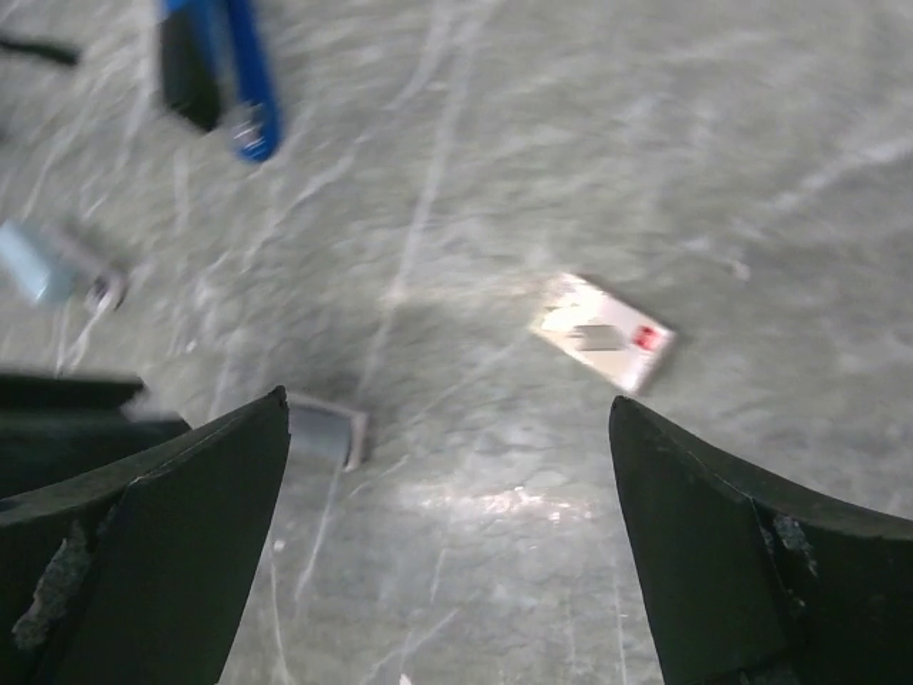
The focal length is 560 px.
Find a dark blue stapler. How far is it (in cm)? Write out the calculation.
Position in the image: (217, 84)
Opposite edges: (161, 81), (270, 81)
Size in pixels = 270 - 161 = 109 px
True size: about 6.2 cm
Distance from the camera = focal length * true size / size in pixels = 560 * 6.2 / 109 = 31.9 cm
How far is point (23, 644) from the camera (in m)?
0.07
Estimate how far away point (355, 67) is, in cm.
31.4
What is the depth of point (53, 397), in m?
0.26
